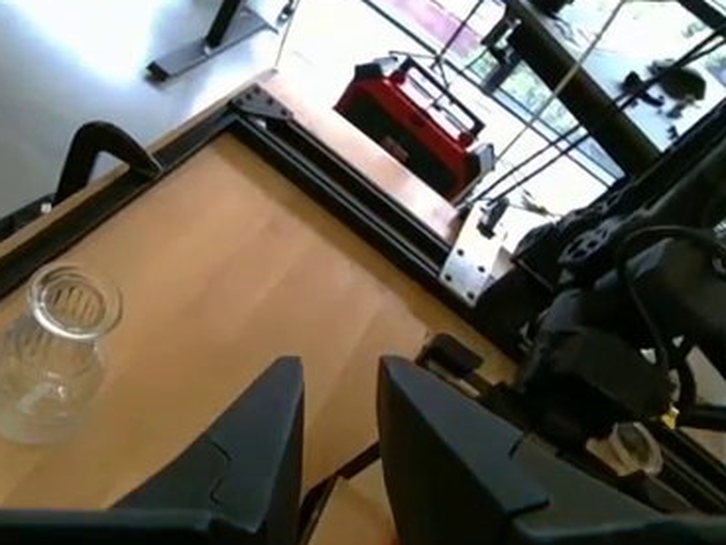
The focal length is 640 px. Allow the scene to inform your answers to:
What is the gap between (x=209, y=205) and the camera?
60.6 cm

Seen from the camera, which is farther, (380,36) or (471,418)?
(380,36)

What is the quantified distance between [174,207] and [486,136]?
1.74m

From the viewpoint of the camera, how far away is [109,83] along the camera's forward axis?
1.91 m

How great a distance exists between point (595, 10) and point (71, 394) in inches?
41.78

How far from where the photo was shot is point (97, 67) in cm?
192.4

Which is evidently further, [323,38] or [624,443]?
[323,38]

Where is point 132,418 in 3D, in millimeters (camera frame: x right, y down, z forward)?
(-165, 104, 438)

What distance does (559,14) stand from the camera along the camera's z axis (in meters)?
1.09

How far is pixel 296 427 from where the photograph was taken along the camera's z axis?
8.1 centimetres

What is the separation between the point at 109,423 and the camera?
1.397 ft

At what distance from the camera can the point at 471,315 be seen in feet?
2.36

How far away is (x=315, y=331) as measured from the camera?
1.929ft

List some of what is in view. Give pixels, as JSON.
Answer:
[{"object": "clear vase", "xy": [52, 353]}]

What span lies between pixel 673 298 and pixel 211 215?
38.9 centimetres

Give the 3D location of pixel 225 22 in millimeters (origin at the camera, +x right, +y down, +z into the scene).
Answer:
(-506, -914, 2276)

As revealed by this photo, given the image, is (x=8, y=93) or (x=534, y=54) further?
(x=8, y=93)

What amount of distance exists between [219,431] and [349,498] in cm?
39.8
